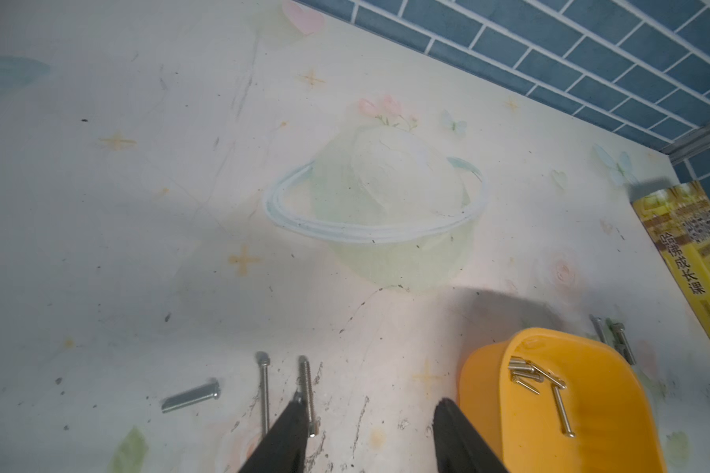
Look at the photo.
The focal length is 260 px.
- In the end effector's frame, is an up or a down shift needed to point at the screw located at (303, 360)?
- down
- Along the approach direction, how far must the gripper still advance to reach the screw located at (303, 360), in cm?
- ~8.8 cm
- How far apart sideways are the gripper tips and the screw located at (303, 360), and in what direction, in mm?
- 52 mm left
